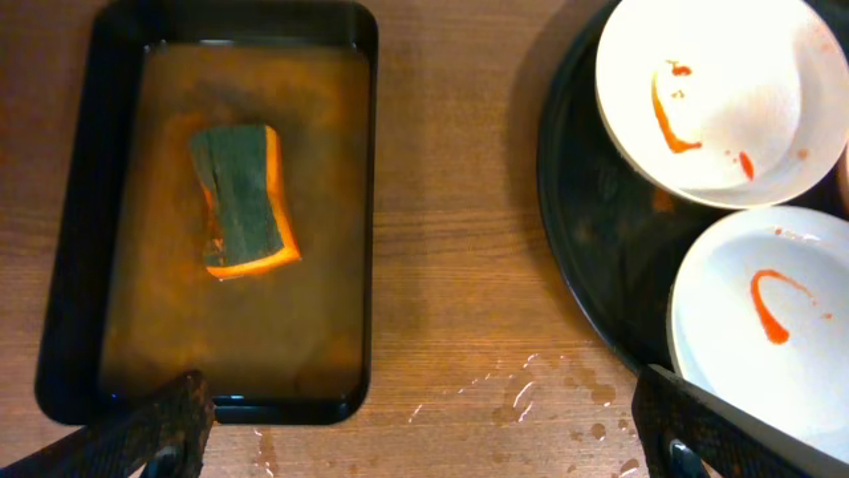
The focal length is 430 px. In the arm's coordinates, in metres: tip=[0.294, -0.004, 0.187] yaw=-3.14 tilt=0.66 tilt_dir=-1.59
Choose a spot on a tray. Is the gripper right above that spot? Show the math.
Tray: at (624, 230)
Spot straight below the gripper: (416, 351)
Offset right in the picture ≈ 0.146 m
Offset up in the picture ≈ 0.085 m
Picture right, in the arm's axes = (cos(yaw), sin(yaw)) = (cos(-3.14), sin(-3.14)) = (-1.000, -0.002)
Picture up, in the arm's axes = (-sin(yaw), cos(yaw)) = (0.002, -1.000)
Move = offset right × picture right + offset up × picture up = 0.146 × (-1.000, -0.002) + 0.085 × (0.002, -1.000) = (-0.146, -0.085) m
New position = tip + move = (0.294, -0.004) + (-0.146, -0.085) = (0.148, -0.089) m
Distance to move = √((-0.146)² + (-0.085)²) = 0.169 m
Lined up (within 0.02 m)? 0.169 ≥ 0.02, so no
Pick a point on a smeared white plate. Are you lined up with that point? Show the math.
Smeared white plate: at (759, 101)
Spot straight below the gripper: (416, 351)
Offset right in the picture ≈ 0.257 m
Offset up in the picture ≈ 0.187 m
Picture right, in the arm's axes = (cos(yaw), sin(yaw)) = (cos(-3.14), sin(-3.14)) = (-1.000, -0.002)
Picture up, in the arm's axes = (-sin(yaw), cos(yaw)) = (0.002, -1.000)
Move = offset right × picture right + offset up × picture up = 0.257 × (-1.000, -0.002) + 0.187 × (0.002, -1.000) = (-0.257, -0.188) m
New position = tip + move = (0.294, -0.004) + (-0.257, -0.188) = (0.037, -0.192) m
Distance to move = √((-0.257)² + (-0.188)²) = 0.318 m
Lined up (within 0.02 m)? 0.318 ≥ 0.02, so no
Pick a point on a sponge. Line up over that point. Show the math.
Sponge: at (236, 159)
Spot straight below the gripper: (416, 351)
Offset right in the picture ≈ -0.118 m
Offset up in the picture ≈ 0.118 m
Picture right, in the arm's axes = (cos(yaw), sin(yaw)) = (cos(-3.14), sin(-3.14)) = (-1.000, -0.002)
Picture up, in the arm's axes = (-sin(yaw), cos(yaw)) = (0.002, -1.000)
Move = offset right × picture right + offset up × picture up = -0.118 × (-1.000, -0.002) + 0.118 × (0.002, -1.000) = (0.118, -0.118) m
New position = tip + move = (0.294, -0.004) + (0.118, -0.118) = (0.412, -0.122) m
Distance to move = √(0.118² + (-0.118)²) = 0.167 m
Already lined up (within 0.02 m)? 0.167 ≥ 0.02, so no
